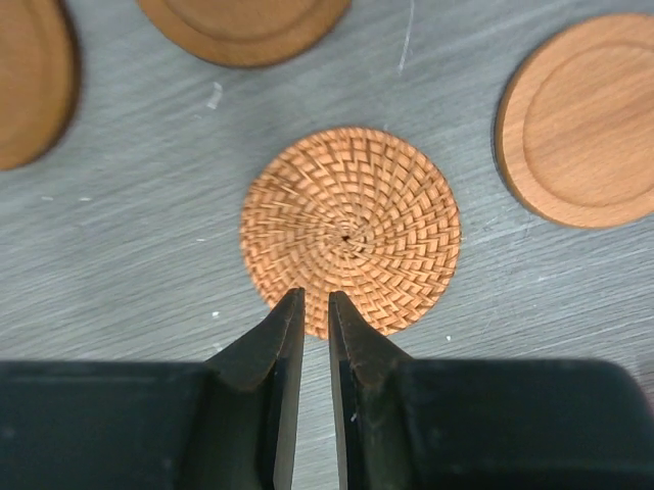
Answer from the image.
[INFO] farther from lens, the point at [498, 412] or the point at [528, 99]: the point at [528, 99]
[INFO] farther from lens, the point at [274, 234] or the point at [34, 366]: the point at [274, 234]
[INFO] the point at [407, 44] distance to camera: 178 millimeters
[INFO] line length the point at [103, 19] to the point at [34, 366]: 208 millimeters
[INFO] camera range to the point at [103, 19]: 186 millimeters
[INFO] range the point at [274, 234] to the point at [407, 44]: 106 millimeters
